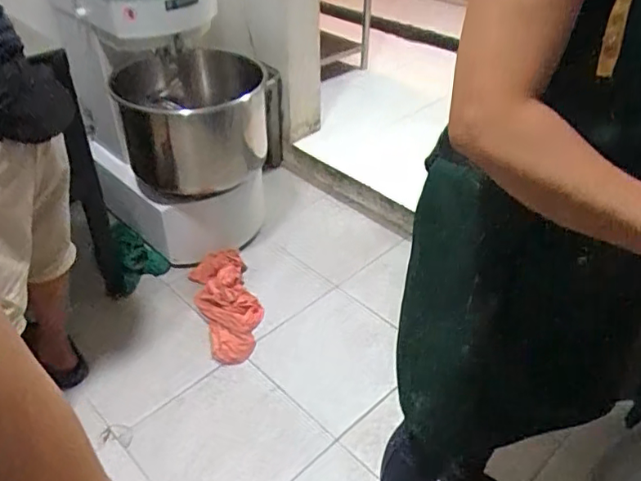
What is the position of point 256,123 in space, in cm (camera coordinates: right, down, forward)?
(-22.1, -40.3, 195.6)

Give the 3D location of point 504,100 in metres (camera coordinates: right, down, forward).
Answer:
(0.170, -0.130, 0.528)

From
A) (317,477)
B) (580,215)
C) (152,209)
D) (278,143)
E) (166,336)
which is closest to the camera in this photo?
(580,215)

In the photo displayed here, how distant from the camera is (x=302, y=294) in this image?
1.808 meters

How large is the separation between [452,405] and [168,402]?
0.918 m

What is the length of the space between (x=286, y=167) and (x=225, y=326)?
2.807 ft

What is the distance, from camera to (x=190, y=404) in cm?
154.2

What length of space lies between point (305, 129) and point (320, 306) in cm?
92.2

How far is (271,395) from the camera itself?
1.530 meters

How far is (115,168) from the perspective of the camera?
1.920 m

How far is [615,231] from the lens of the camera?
515 millimetres

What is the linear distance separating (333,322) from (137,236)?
2.523 feet

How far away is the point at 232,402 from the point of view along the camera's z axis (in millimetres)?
1524

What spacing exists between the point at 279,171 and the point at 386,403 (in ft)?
3.739

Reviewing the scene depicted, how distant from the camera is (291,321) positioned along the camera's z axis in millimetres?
1722

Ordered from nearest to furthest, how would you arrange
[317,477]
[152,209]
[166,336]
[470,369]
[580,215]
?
1. [580,215]
2. [470,369]
3. [317,477]
4. [166,336]
5. [152,209]

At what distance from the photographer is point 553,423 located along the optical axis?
2.968 feet

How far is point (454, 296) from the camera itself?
0.794m

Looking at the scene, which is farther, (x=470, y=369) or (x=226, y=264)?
(x=226, y=264)

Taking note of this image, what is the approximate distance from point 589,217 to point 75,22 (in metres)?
1.694

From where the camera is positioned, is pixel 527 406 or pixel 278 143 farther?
pixel 278 143

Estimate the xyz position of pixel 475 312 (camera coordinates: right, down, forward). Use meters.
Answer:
(0.216, 0.100, 0.793)

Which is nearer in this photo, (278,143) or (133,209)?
(133,209)
